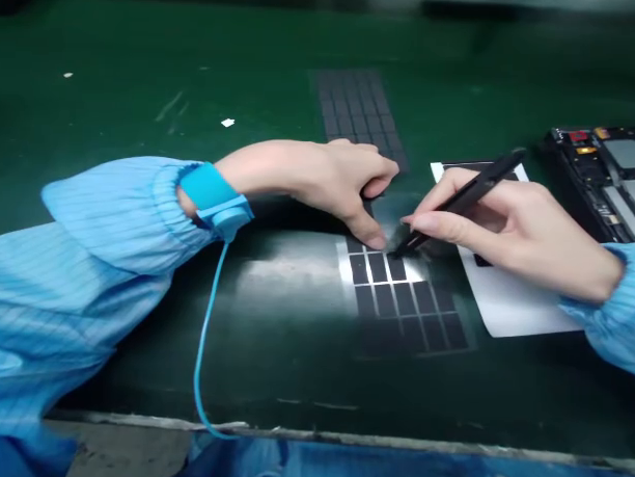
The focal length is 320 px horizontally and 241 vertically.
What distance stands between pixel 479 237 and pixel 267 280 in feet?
0.44

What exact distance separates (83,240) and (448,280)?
0.666ft

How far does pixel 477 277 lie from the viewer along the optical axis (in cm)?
21.9

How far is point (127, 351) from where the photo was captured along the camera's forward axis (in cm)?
21.2

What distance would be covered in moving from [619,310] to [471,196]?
9.2 cm

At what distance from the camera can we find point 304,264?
22.5 centimetres

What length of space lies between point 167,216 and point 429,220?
128mm

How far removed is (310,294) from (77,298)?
0.12 m

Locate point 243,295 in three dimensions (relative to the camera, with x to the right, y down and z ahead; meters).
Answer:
(-0.048, 0.047, 0.224)

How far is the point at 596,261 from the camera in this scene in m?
0.15

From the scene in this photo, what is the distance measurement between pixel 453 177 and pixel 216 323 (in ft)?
0.60

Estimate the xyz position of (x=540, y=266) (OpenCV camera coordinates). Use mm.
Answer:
(103, 17, 151)

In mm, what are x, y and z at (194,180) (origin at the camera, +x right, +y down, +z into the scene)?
(-59, -38, 154)

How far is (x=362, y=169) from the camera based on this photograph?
186mm

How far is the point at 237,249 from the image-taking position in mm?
235

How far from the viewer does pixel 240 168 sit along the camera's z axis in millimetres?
149

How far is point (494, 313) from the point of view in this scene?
21.1cm

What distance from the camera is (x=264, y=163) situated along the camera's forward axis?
0.15m
